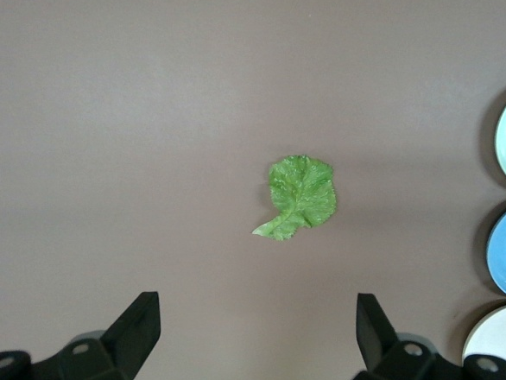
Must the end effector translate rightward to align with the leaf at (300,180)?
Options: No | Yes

Yes

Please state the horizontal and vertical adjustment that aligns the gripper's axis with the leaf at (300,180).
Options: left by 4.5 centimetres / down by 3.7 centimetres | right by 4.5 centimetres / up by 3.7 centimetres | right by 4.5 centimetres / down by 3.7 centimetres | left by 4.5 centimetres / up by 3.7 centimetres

right by 4.5 centimetres / up by 3.7 centimetres

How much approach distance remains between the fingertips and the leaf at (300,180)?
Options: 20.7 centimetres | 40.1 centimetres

40.1 centimetres

